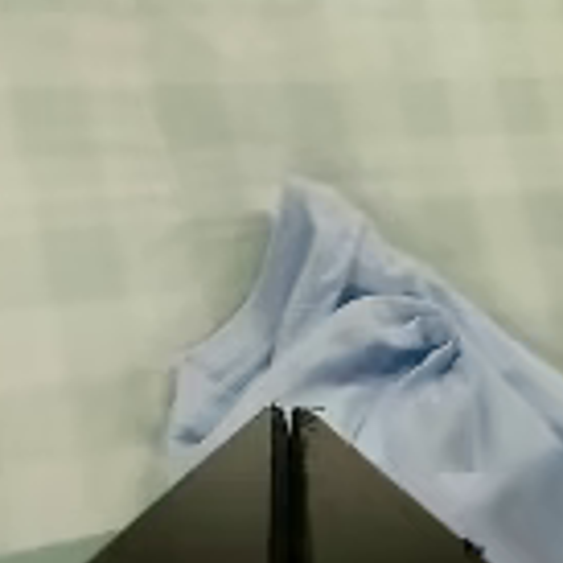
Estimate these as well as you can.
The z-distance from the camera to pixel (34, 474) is 46 centimeters.
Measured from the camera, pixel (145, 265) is 51 centimeters away.
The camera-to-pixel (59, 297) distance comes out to 48 centimeters.
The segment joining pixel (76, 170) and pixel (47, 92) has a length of 4 centimeters.
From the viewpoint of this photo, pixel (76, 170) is 50 centimeters away.
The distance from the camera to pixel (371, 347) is 52 centimeters.
